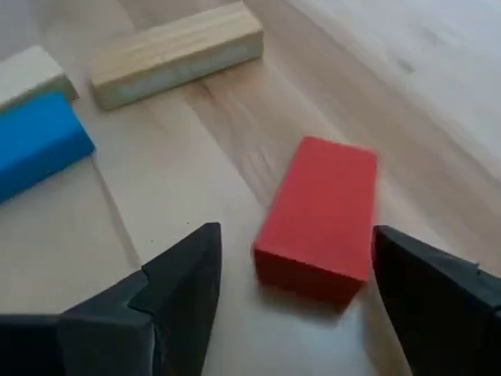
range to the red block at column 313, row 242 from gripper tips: 0.5 inches
